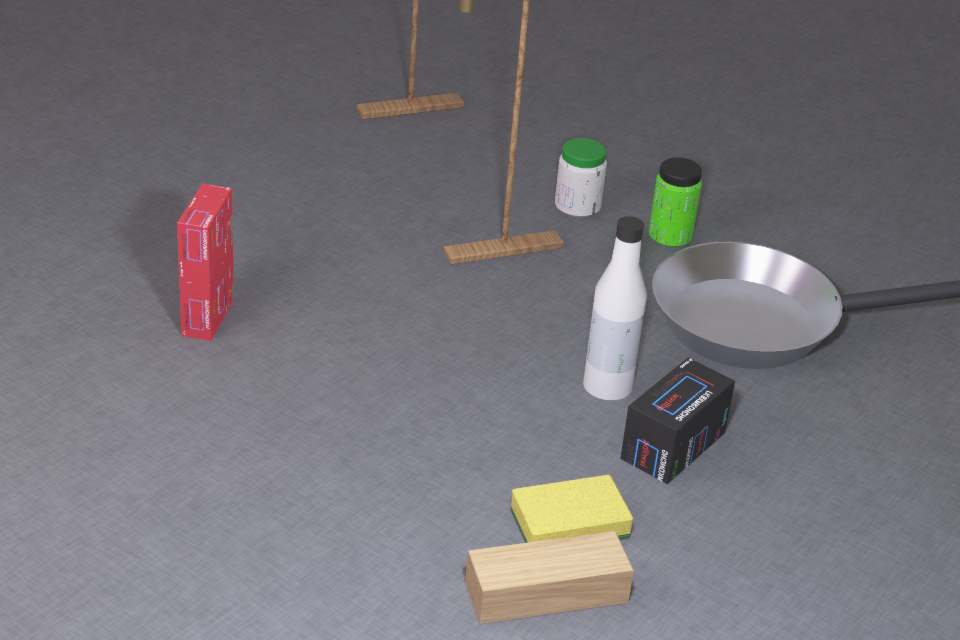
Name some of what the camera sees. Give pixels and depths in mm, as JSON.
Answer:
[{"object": "sponge", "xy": [571, 509], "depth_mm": 1855}, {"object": "pan", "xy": [761, 303], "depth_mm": 2241}]

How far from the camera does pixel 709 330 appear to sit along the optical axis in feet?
7.166

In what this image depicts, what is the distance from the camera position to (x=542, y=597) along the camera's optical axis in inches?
68.90

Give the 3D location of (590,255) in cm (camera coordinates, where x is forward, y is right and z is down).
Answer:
(231.2, 14.8, -8.6)

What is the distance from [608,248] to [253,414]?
0.585m

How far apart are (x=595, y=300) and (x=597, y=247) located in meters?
0.333

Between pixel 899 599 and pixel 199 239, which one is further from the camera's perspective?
pixel 199 239

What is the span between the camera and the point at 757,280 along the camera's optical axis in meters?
2.279

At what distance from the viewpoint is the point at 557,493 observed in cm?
187.4

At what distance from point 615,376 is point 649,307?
20.8 centimetres

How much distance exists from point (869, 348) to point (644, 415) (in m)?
0.412

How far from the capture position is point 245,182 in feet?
7.877

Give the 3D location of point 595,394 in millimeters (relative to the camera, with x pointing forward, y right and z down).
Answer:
(2063, 138, 89)

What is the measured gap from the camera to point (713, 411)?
1.964m

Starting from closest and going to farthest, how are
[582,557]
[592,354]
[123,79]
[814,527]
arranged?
[582,557], [814,527], [592,354], [123,79]

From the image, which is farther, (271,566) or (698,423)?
(698,423)

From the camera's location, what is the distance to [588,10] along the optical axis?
114.88 inches

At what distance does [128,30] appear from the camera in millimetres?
2745
